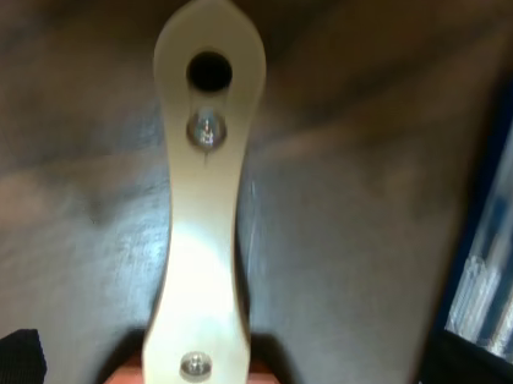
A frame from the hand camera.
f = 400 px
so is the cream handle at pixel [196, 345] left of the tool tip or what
yes
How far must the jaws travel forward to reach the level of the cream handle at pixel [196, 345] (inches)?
1 in
